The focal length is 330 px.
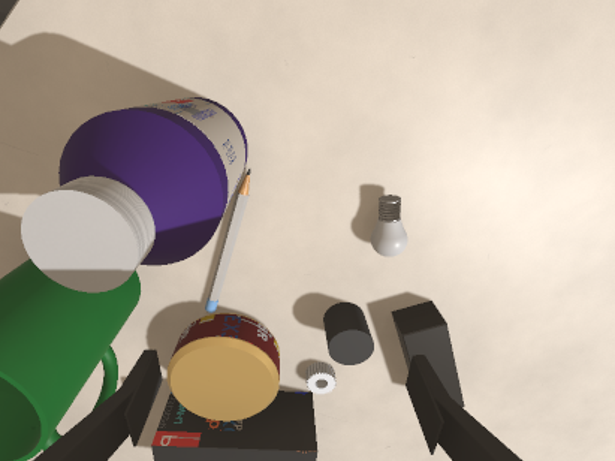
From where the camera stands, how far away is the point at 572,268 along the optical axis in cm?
26.2

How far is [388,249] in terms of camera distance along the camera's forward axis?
0.219m

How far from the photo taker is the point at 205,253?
23.7cm

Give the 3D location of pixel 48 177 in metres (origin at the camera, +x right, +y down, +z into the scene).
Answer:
(-0.172, -0.035, 0.207)

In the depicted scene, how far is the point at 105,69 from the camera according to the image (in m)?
0.184

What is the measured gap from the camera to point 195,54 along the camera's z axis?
18.5 cm

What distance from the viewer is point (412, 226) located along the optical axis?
239 mm

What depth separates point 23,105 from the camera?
0.188 m

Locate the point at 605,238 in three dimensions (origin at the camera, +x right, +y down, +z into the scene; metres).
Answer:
(0.208, 0.006, 0.253)

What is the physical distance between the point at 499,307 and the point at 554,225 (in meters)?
0.072

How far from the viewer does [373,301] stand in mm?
264

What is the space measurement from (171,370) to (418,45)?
0.871 ft

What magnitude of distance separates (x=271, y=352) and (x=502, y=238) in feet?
0.605

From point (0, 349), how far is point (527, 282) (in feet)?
1.068

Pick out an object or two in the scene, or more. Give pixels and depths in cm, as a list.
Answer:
- can (225,367): 23.7 cm
- bottle (148,190): 9.7 cm
- mug (20,347): 14.3 cm
- block (430,342): 24.7 cm
- bulb (389,228): 21.7 cm
- pencil (228,244): 22.7 cm
